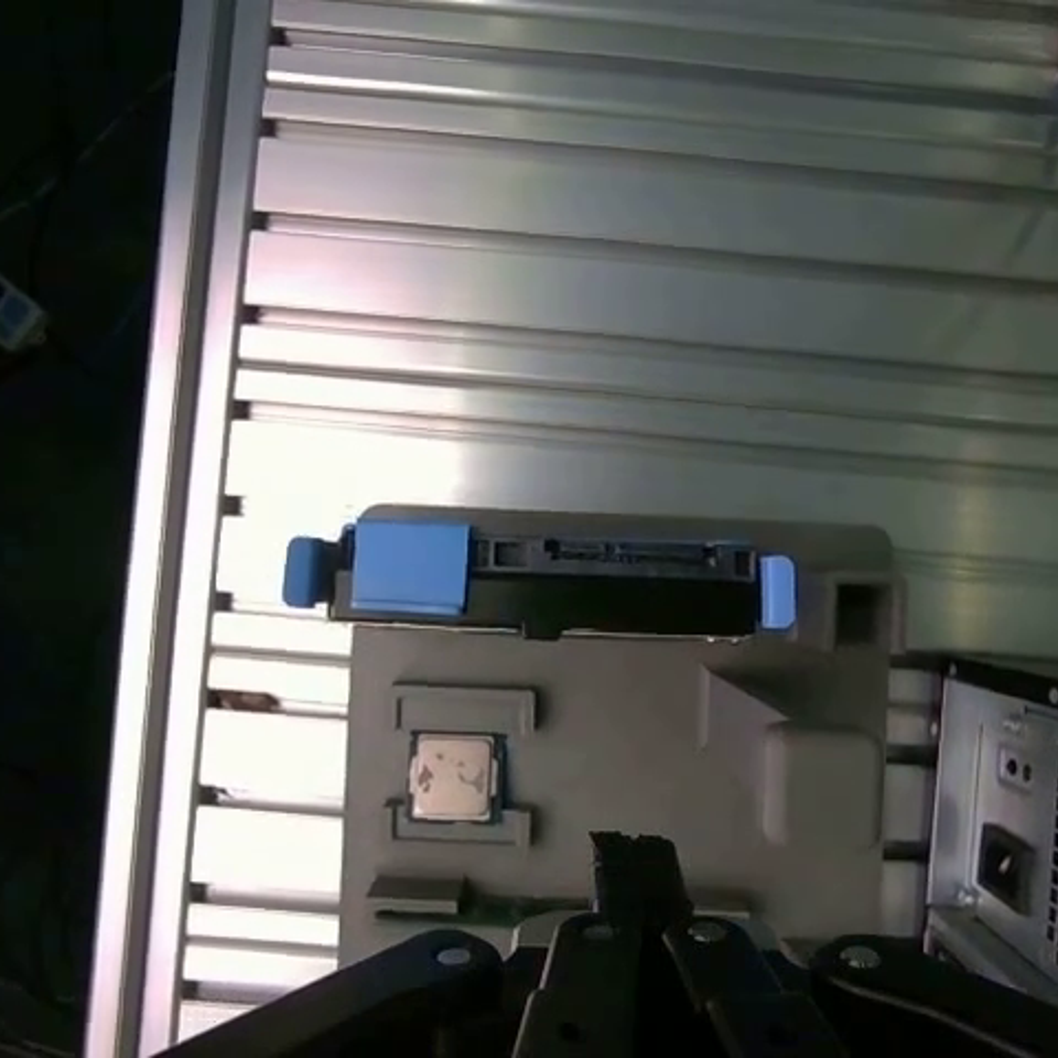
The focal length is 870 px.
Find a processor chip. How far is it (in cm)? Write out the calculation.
Position in the image: (452, 781)
Endpoints: (411, 778), (497, 778)
Span in the image = 497 - 411 = 86 px
Actual span ≈ 3.4 cm
Depth = focal length · actual span / span in the image = 870 · 3.4 / 86 = 34.4 cm
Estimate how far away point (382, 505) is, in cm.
35.7
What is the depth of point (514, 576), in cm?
20.4
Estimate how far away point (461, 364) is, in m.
0.362
